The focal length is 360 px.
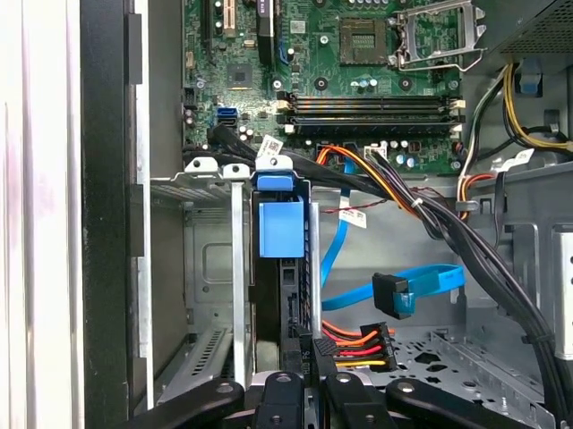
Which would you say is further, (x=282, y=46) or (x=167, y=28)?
(x=282, y=46)

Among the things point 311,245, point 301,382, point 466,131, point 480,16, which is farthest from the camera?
point 466,131

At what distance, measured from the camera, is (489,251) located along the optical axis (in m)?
0.229

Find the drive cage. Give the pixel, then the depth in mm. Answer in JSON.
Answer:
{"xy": [192, 268], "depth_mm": 319}

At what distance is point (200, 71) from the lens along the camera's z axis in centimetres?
30.7

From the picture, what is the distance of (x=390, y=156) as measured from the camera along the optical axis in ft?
1.019

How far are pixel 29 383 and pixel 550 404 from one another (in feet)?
1.307

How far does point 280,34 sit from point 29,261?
301mm

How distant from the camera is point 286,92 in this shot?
11.43 inches

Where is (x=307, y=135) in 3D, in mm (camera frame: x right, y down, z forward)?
(20, -72, 305)

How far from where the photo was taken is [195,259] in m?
0.319

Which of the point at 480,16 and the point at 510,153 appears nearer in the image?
the point at 480,16

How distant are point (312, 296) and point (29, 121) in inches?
12.41

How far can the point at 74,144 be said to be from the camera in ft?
1.062

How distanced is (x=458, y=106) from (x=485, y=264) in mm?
150

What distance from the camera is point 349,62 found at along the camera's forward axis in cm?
31.0

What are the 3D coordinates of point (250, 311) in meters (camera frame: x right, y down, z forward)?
(-0.017, 0.045, 0.172)

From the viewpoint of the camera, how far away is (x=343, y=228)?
0.843 ft
